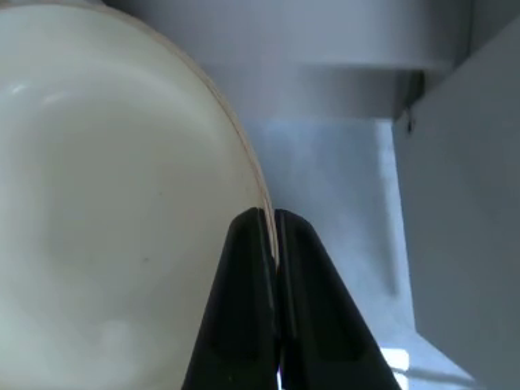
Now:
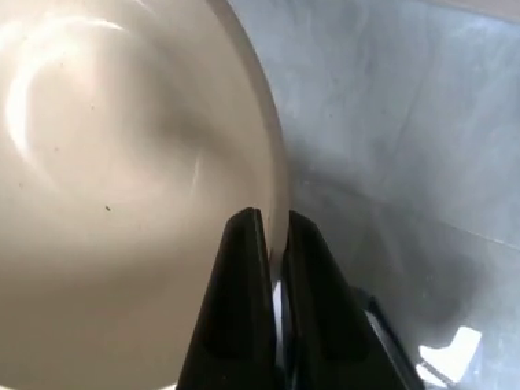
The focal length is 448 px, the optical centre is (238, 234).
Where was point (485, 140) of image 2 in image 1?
[299, 183]
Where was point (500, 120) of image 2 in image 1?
[303, 168]
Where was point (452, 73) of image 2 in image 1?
[263, 147]
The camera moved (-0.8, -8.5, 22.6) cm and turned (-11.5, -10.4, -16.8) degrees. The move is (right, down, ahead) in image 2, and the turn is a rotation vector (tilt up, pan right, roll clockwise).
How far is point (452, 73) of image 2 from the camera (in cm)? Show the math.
Same point in image 1: (263, 147)
Lens distortion: small
Without the rotation = (263, 147) rotated by (11.5, 10.4, 16.8) degrees = (390, 70)
Shift in x = 390 - 452 = -62 px
Pixels from centre = 390 - 238 = 152 px
Depth = (focal length * move right - pixels from centre * move ahead) / shift = (448 * (-0.8) - 152 * 22.6) / (-62) = (-358.4 - 3435.2) / (-62) = -3793.6 / (-62) = 61.2 cm
